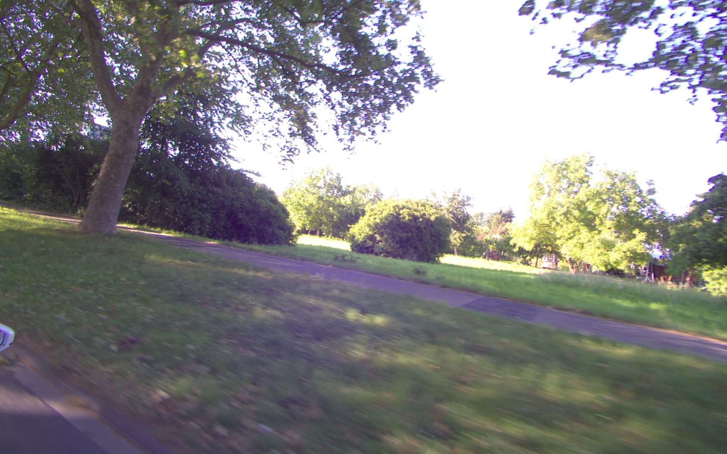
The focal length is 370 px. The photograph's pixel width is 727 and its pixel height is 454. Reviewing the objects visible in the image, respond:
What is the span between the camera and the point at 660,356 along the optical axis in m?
4.97

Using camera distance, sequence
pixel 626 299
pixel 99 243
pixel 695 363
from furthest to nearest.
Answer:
pixel 626 299 > pixel 99 243 > pixel 695 363

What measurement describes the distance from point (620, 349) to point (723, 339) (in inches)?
155

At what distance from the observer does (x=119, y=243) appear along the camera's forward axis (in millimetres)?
10631

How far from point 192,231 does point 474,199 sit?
41.8 meters

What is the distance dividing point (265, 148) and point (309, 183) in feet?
143

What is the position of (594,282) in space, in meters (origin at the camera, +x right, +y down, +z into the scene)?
(11.70, 2.24, 19.03)

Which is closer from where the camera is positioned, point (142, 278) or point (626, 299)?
point (142, 278)

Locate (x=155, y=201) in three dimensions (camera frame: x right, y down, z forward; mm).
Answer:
(-12406, -2056, 22125)

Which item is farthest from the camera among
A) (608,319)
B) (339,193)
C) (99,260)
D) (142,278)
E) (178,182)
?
(339,193)

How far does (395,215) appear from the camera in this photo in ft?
113

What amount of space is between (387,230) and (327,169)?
116ft

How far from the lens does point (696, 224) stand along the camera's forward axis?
19818 mm

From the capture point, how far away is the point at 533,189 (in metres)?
42.3

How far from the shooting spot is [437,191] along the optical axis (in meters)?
53.3

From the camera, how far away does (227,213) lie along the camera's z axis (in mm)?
24571

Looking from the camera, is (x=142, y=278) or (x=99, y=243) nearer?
(x=142, y=278)

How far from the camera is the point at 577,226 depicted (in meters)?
38.4

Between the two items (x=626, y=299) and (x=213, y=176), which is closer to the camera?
(x=626, y=299)

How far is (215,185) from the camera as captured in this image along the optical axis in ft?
84.0

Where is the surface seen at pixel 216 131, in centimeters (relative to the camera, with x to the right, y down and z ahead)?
(-1114, -759, 2798)

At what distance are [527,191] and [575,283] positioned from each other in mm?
30269

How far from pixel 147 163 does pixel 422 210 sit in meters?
23.0
